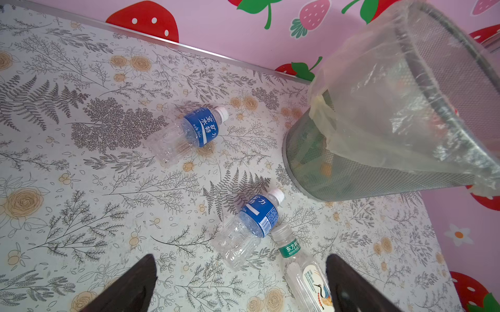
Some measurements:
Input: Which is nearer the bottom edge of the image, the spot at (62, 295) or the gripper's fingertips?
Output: The spot at (62, 295).
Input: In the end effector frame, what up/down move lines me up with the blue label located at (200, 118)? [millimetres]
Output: Up: 13mm.
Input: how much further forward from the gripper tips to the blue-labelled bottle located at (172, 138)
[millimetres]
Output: 272mm.
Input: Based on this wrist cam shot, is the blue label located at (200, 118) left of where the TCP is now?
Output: Yep.
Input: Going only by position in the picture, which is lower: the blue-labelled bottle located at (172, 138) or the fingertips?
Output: The fingertips.
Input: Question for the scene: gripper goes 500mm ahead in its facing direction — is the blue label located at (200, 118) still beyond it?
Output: Nope.
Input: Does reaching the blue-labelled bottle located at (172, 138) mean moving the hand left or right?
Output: Left.
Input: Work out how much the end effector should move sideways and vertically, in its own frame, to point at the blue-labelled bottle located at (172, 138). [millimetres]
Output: Left: 135mm, then down: 25mm.
